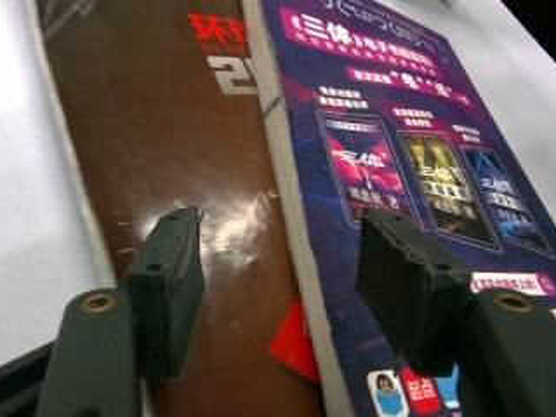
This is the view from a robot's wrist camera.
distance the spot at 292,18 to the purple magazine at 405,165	0.096 meters
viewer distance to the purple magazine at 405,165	0.183 meters
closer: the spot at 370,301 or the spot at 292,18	the spot at 370,301
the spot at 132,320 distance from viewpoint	0.062 meters
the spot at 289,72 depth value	0.171 meters
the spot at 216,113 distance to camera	0.153 meters
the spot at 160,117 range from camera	0.138 meters
